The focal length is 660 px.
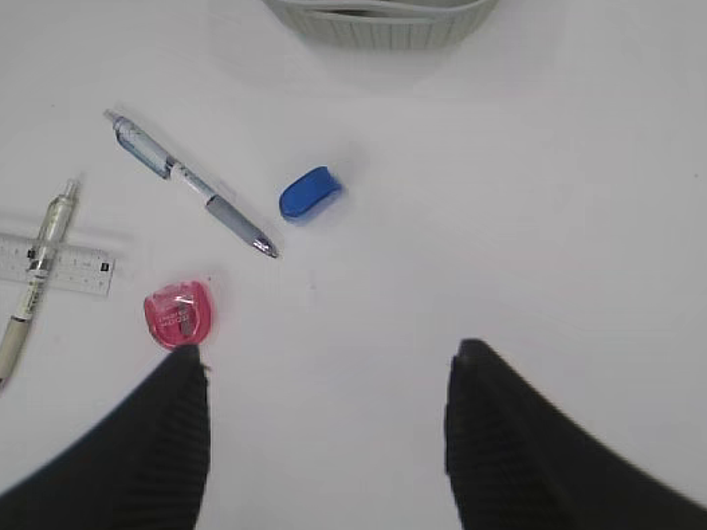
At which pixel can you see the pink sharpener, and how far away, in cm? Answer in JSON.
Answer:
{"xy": [179, 314], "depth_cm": 40.8}

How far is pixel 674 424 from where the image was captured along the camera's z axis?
0.399 metres

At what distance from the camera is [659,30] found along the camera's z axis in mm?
409

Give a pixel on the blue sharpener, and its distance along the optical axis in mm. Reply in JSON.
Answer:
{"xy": [311, 192], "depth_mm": 386}

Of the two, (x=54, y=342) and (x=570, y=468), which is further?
(x=54, y=342)

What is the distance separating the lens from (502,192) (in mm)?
412

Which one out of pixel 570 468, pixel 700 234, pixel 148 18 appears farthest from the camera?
pixel 148 18

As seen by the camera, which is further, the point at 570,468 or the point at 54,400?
the point at 54,400

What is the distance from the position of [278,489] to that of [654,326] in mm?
246

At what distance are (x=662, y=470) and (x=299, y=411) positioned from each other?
0.702 feet

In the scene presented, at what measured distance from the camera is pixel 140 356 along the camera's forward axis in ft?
1.390

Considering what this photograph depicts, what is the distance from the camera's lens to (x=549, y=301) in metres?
0.407

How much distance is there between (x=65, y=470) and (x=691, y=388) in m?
0.397

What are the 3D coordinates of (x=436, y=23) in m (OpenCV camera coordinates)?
(0.044, -0.127, 0.340)

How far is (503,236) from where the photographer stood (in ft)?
1.347

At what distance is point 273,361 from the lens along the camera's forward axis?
0.418 m

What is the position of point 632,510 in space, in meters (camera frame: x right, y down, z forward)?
(0.029, 0.025, 0.071)

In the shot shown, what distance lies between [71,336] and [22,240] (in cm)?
7.2

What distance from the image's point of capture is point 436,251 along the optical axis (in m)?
0.413
